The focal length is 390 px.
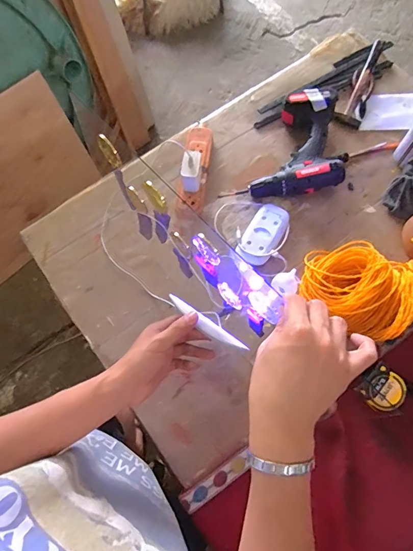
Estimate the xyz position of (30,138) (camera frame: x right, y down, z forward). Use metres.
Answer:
(-0.585, -0.458, 1.298)

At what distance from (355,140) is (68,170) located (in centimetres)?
103.6

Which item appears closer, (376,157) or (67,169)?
(376,157)

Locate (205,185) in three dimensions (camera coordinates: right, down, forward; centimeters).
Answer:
(-0.3, -17.8, 77.5)

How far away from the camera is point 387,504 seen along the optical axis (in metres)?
0.617

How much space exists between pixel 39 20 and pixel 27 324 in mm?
988

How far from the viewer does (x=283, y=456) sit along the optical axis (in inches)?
13.01

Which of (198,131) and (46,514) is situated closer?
(46,514)

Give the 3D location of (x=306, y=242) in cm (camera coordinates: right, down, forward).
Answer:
(19.1, -6.3, 74.7)

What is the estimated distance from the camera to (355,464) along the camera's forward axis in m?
0.643

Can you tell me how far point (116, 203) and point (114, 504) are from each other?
0.521 metres

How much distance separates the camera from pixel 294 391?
0.329 m

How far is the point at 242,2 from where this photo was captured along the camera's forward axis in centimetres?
200.9

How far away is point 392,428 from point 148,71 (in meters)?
1.774

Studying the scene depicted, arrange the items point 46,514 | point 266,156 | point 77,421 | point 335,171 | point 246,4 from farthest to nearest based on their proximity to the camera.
point 246,4
point 266,156
point 335,171
point 77,421
point 46,514

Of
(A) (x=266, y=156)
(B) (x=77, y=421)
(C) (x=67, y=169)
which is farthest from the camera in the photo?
(C) (x=67, y=169)

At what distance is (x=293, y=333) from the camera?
336mm

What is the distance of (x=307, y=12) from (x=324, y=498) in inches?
85.96

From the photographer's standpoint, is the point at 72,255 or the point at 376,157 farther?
the point at 376,157

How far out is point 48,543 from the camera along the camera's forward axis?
32.5 centimetres

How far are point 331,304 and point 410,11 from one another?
2181 mm

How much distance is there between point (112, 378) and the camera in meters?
0.452

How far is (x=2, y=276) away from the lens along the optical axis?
1.469m
